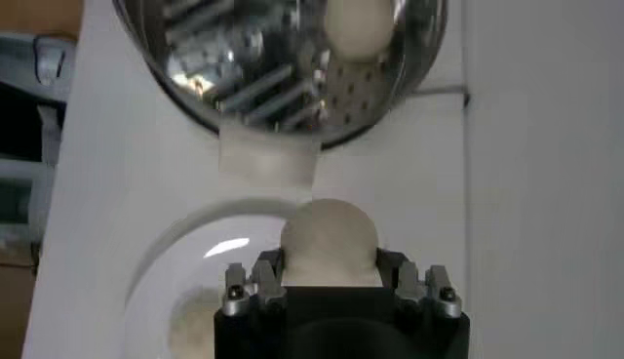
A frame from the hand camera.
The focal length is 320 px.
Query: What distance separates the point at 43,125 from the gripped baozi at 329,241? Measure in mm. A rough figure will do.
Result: 957 mm.
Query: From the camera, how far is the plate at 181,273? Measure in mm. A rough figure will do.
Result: 409 mm.
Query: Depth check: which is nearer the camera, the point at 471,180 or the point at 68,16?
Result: The point at 471,180.
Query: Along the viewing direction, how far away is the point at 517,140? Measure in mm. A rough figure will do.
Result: 439 mm.
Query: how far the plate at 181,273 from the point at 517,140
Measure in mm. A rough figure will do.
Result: 485 mm.
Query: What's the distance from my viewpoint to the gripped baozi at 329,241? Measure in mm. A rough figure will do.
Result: 217 mm.
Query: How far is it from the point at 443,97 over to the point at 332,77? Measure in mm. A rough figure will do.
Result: 281 mm.
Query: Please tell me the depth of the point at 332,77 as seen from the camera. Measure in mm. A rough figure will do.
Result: 344 mm.
